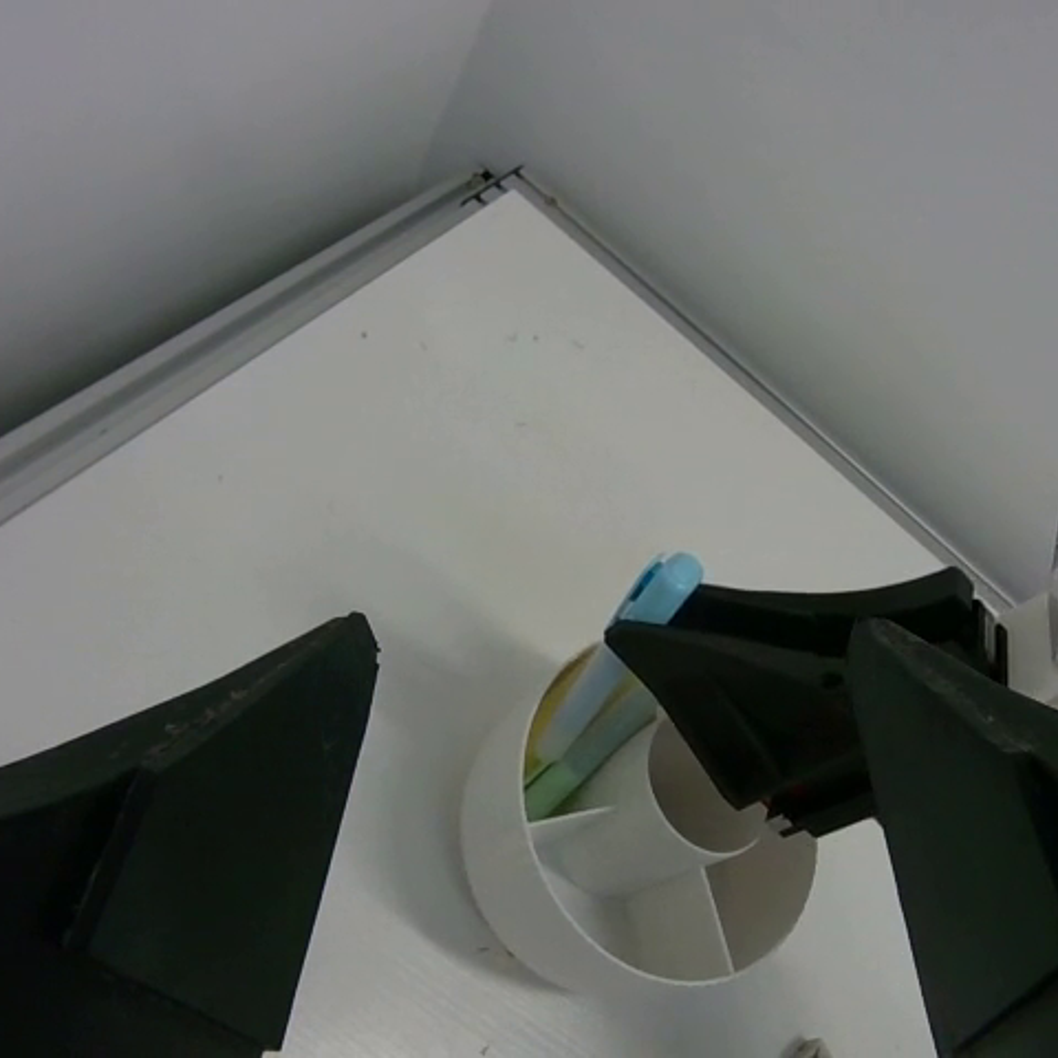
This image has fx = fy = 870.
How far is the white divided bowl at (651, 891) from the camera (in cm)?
36.2
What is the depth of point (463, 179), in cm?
66.8
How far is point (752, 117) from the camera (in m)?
0.633
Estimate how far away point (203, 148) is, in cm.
48.0
